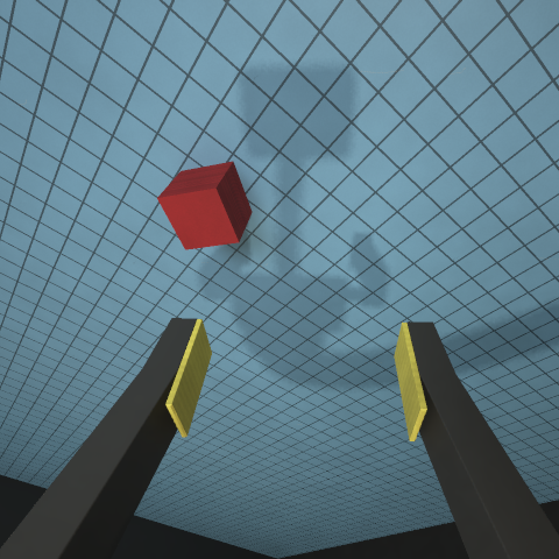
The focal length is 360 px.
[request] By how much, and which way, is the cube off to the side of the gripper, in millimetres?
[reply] left 56
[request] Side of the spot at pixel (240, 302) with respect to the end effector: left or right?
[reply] left
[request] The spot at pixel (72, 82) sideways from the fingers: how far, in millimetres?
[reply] left 128
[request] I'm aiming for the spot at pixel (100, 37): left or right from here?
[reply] left
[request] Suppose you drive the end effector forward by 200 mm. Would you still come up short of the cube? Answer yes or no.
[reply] No.
